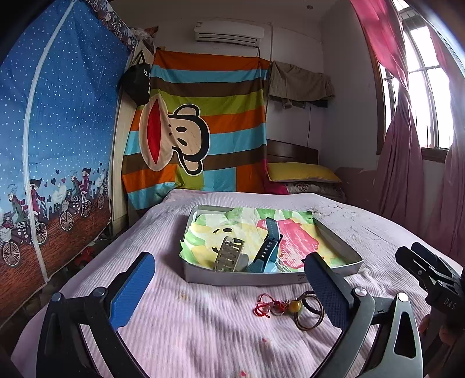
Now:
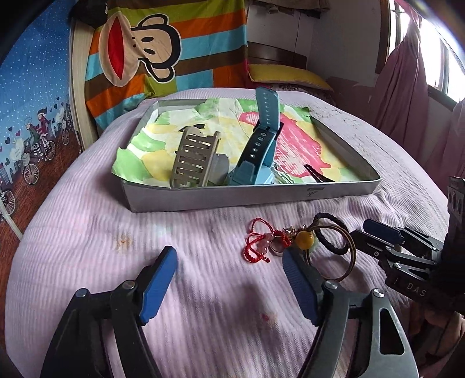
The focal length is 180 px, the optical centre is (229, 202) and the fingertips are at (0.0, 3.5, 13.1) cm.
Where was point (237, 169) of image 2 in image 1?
[253, 263]
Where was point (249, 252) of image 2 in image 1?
[257, 310]
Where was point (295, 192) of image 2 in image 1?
[290, 277]
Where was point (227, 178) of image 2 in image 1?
[247, 268]
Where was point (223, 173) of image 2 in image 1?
[244, 266]
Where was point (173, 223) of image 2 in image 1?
[212, 291]
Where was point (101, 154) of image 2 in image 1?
[160, 239]
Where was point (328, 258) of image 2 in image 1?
[310, 317]
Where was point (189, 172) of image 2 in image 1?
[225, 263]
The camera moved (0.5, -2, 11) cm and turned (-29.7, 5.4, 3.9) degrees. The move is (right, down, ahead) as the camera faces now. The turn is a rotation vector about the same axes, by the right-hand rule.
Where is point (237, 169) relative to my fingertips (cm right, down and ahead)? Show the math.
Match in image 1: (253, 263)
Lens distortion: small
Without the rotation = (253, 263) rotated by (29.7, -5.4, -3.9) degrees = (236, 166)
Parallax in y = 166 - 169 = -3 px, too small to triangulate
Estimated depth: about 16.2 cm
Right of the camera = (x - centre x) * depth / focal length = (237 - 229) * 16.2 / 180 = 0.7 cm
Down from the camera = (y - centre y) * depth / focal length = (169 - 202) * 16.2 / 180 = -3.0 cm
From the fingertips = (right, down, depth) - fingertips = (0.7, -3.0, 16.2) - (0.0, 3.5, 13.1) = (0.7, -6.5, 3.1) cm
Between the fingers? no
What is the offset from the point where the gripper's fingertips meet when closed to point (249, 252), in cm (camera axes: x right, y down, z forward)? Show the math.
Match in image 1: (257, 310)
Lens distortion: too large to triangulate
Estimated depth: about 14.4 cm
Right of the camera = (x - centre x) * depth / focal length = (249 - 229) * 14.4 / 180 = 1.6 cm
Down from the camera = (y - centre y) * depth / focal length = (252 - 202) * 14.4 / 180 = 4.0 cm
From the fingertips = (right, down, depth) - fingertips = (1.6, 4.0, 14.4) - (0.0, 3.5, 13.1) = (1.6, 0.5, 1.3) cm
Between the fingers? maybe
